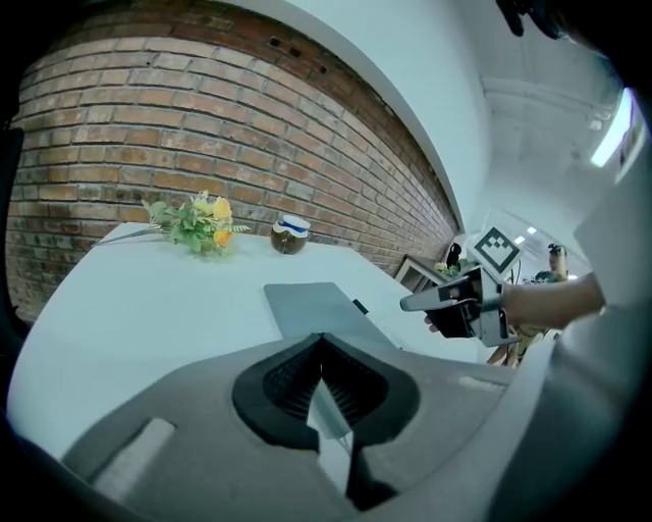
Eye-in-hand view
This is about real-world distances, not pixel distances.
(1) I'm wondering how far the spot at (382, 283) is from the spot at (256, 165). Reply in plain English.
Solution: Between the spot at (256, 165) and the spot at (382, 283), the distance is 550 mm.
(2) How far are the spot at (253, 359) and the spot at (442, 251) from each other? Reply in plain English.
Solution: Measured in 3D, the distance from the spot at (253, 359) to the spot at (442, 251) is 2824 mm.
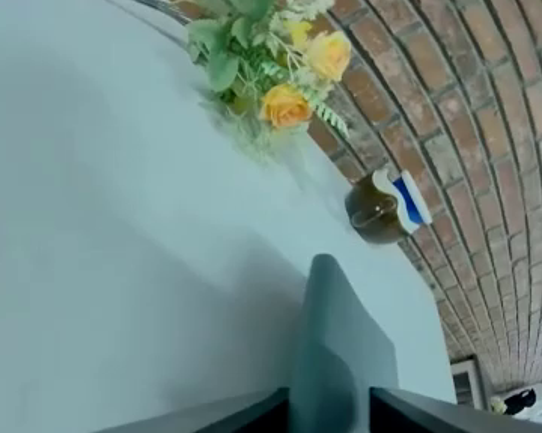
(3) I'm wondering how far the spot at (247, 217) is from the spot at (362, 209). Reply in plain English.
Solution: Between the spot at (362, 209) and the spot at (247, 217), the distance is 153 mm.
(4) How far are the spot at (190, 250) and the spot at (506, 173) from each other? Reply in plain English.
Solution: Measured in 3D, the distance from the spot at (190, 250) to the spot at (506, 173) is 582 mm.
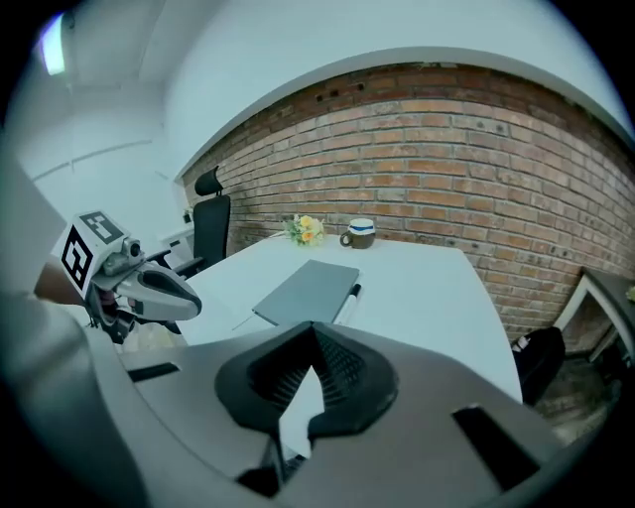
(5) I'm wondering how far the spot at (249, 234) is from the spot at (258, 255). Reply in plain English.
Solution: Between the spot at (258, 255) and the spot at (249, 234), the distance is 754 mm.
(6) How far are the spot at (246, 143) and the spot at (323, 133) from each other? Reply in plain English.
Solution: Measured in 3D, the distance from the spot at (246, 143) to the spot at (323, 133) is 587 mm.
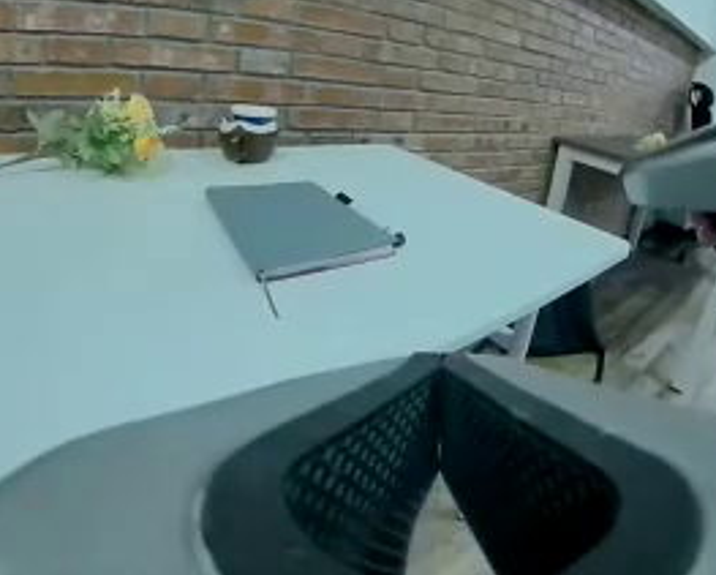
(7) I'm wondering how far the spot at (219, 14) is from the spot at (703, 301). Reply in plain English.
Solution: Between the spot at (703, 301) and the spot at (219, 14), the distance is 2537 mm.
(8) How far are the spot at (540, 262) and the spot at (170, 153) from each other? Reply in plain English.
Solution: Measured in 3D, the distance from the spot at (540, 262) to the spot at (170, 153) is 605 mm.
